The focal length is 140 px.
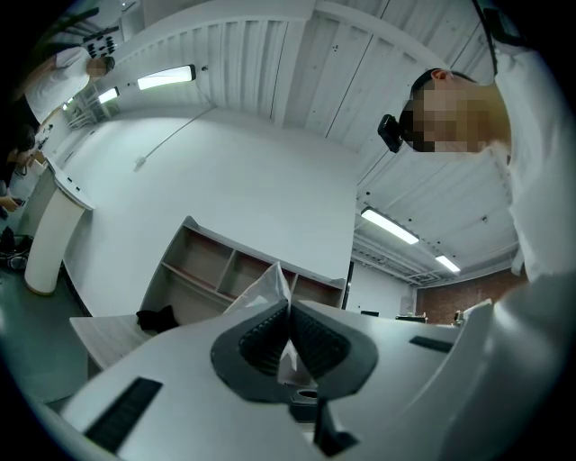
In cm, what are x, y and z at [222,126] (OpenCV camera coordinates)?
(-69.9, -115.6, 118.1)

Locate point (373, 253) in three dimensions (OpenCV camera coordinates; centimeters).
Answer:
(234.6, 57.8, 332.5)

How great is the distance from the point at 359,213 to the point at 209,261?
7.493ft

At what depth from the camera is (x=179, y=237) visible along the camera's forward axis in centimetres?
58.4

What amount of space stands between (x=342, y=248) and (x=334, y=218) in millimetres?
231

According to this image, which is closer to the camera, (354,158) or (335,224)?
(335,224)

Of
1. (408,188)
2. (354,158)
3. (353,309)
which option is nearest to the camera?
(354,158)

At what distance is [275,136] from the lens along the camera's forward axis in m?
1.24

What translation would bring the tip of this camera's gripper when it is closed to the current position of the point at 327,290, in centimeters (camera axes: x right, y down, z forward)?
(22.4, 28.2, 62.2)

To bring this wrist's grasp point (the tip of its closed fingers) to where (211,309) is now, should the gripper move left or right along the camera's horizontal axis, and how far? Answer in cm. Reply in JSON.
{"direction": "left", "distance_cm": 38.3}

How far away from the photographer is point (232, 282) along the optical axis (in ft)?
2.15

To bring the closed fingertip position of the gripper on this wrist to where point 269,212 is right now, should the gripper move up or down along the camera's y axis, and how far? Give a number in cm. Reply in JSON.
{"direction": "up", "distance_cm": 18.4}

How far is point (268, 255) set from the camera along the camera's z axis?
0.76 metres

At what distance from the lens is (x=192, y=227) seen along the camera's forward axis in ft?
1.97

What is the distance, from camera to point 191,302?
566 millimetres

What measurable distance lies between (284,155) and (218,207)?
2.471ft

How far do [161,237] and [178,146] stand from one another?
94.6 centimetres

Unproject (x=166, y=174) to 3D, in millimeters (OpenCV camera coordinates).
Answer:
(-965, -465, 825)

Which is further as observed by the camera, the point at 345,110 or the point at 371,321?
the point at 345,110

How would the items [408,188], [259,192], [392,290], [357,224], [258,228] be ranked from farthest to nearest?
[392,290] > [357,224] > [408,188] > [259,192] > [258,228]

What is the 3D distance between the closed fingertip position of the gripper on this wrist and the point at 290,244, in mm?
698

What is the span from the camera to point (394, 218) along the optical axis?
2.11 m

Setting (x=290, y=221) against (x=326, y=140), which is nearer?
(x=290, y=221)

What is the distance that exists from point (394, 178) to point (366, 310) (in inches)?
140.73

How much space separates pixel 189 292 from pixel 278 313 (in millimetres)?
742

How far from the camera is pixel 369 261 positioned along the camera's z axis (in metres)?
3.54

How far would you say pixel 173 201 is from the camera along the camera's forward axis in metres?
0.76
